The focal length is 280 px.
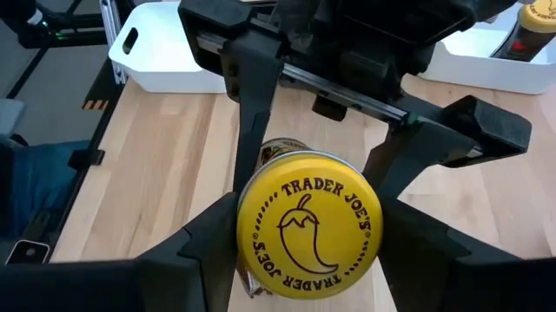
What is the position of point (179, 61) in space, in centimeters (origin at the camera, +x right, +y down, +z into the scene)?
(-18.4, -17.6, 51.7)

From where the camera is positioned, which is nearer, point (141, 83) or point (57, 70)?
point (141, 83)

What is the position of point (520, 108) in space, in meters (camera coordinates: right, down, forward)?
(0.334, -0.067, 0.387)

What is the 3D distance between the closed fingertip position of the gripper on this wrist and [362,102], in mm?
76

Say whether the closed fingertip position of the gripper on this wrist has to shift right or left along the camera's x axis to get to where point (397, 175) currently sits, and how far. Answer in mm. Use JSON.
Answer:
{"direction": "right", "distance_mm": 49}

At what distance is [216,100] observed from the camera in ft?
1.529

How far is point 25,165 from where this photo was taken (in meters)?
0.652

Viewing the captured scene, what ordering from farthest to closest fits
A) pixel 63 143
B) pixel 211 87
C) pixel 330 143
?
pixel 63 143 > pixel 211 87 > pixel 330 143

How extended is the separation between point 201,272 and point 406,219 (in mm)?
58

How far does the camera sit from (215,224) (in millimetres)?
79

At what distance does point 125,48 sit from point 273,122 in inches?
10.97

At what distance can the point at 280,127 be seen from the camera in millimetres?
425

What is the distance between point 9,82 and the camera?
1.781 metres

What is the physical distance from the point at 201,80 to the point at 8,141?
559 mm

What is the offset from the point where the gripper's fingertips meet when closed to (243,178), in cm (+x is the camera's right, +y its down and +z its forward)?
(-2.8, -0.8, 2.8)

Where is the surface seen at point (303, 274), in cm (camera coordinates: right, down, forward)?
(0.8, 3.8, 9.2)

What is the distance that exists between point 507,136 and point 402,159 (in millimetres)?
50

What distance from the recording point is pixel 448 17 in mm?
106

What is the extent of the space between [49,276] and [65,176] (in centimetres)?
75.6

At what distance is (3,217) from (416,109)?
0.782m

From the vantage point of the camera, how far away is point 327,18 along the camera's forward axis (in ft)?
0.443

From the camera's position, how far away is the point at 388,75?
0.140 metres

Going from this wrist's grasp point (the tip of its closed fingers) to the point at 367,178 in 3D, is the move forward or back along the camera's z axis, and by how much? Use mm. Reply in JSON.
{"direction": "forward", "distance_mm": 55}

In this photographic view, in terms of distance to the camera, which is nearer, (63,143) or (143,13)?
(143,13)

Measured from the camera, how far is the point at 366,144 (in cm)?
39.3

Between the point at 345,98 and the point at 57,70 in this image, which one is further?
the point at 57,70

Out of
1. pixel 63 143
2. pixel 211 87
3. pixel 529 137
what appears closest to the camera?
pixel 529 137
